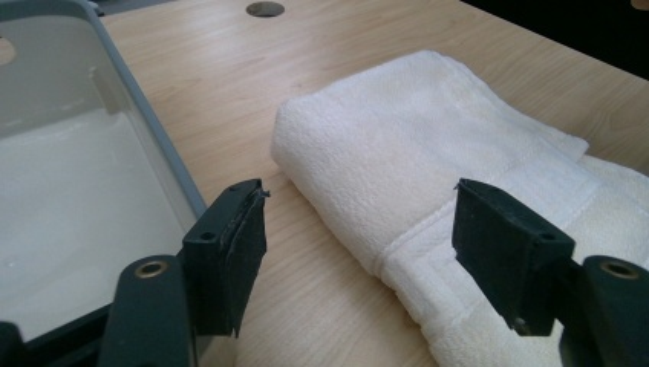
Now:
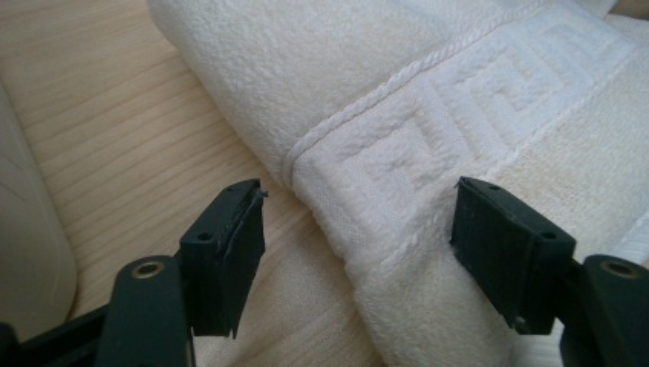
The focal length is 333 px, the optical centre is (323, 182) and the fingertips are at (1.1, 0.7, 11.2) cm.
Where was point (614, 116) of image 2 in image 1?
[587, 236]
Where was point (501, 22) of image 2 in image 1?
[508, 168]
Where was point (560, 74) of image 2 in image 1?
[550, 205]
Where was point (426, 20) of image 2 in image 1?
[460, 171]
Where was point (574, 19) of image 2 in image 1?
[558, 163]
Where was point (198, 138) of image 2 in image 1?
[299, 237]
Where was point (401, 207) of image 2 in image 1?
[456, 289]
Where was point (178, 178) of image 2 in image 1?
[289, 267]
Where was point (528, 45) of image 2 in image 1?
[527, 185]
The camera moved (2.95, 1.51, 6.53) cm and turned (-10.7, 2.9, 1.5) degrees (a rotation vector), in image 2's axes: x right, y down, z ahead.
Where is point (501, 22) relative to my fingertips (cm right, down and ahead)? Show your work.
Match in image 1: (508, 168)
Lens distortion: small
Without the rotation = (508, 168) rotated by (10.7, -2.9, -1.5) degrees = (490, 101)
Parallax in y = 101 − 22 = 79 px
Pixels from centre = 101 − 182 = -81 px
Depth = (focal length × move down − pixels from centre × move ahead) ÷ parallax = (333 × 1.51 − (-81) × 6.53) ÷ 79 = (502.83 − (-528.93)) ÷ 79 = 1031.76 ÷ 79 = 13.1 cm
Right of the camera ≈ 7.2 cm
Down from the camera ≈ -6.4 cm
Offset = (right, down, depth) − fingertips = (7.2, -6.4, 13.1) − (1.1, 0.7, 11.2) = (6.1, -7.1, 1.9) cm
Would the fingertips close on that exact spot? no
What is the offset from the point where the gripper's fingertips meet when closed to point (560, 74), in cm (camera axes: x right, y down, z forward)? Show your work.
Match in image 1: (550, 205)
Lens distortion: small
Without the rotation = (550, 205) rotated by (10.7, -2.9, -1.5) degrees = (527, 137)
Parallax in y = 137 − 74 = 63 px
Pixels from centre = 137 − 182 = -45 px
Depth = (focal length × move down − pixels from centre × move ahead) ÷ parallax = (333 × 1.51 − (-45) × 6.53) ÷ 63 = (502.83 − (-293.85)) ÷ 63 = 796.68 ÷ 63 = 12.6 cm
Right of the camera ≈ 9.1 cm
Down from the camera ≈ -4.2 cm
Offset = (right, down, depth) − fingertips = (9.1, -4.2, 12.6) − (1.1, 0.7, 11.2) = (8.0, -4.9, 1.4) cm
Would the fingertips close on that exact spot? no
